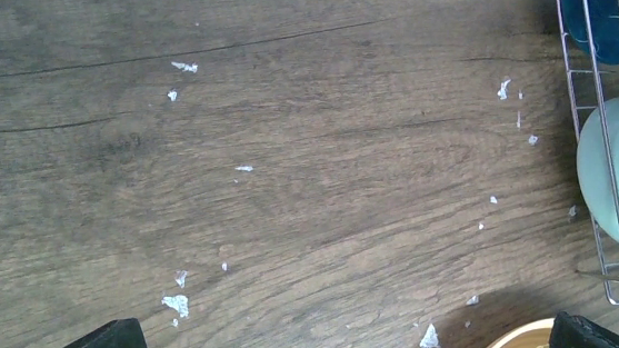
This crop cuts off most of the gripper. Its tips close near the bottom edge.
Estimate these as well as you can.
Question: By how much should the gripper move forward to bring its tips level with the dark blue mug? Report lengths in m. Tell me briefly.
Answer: Roughly 0.255 m.

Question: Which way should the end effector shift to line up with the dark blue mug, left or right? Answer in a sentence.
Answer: It's right for the dark blue mug.

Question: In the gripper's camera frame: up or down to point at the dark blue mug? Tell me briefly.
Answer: Up, in the camera frame.

